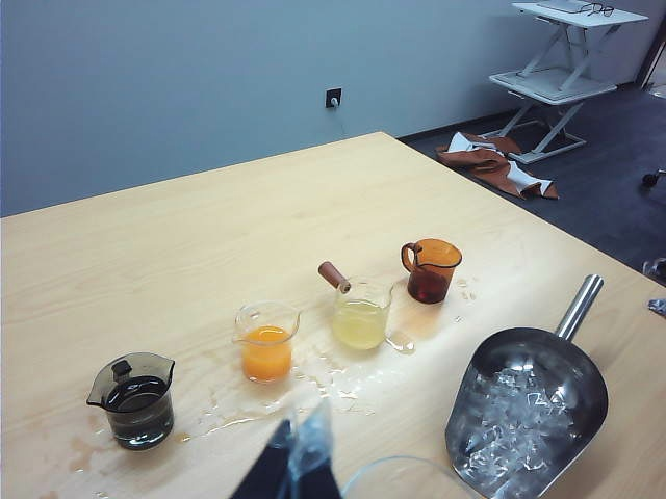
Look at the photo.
What distance separates the spot at pixel [645, 324] from the camera? Answer: Maybe 59.6 cm.
So how far away from us is the ice scoop at [531, 406] in this picture? Answer: Roughly 44.0 cm.
If you measured straight from the spot at pixel [152, 472] to the ice scoop at [531, 406] with a ruler, what would you get? Answer: They're about 33.5 cm apart.
Depth estimate for the spot at pixel [167, 34], please. Answer: The camera is 170.5 cm from the spot at pixel [167, 34].
Report the depth value at the spot at pixel [152, 472]. Answer: The spot at pixel [152, 472] sits about 38.5 cm away.
Compute the norm of the vector from the spot at pixel [626, 231] to the spot at pixel [645, 324]. Answer: Estimated: 201.6 cm.
Can you tell how far the spot at pixel [302, 179] is from the camera? Answer: 81.4 cm from the camera.
Need to know if the spot at pixel [626, 231] is further from the camera than the spot at pixel [236, 351]. True or false? Answer: true
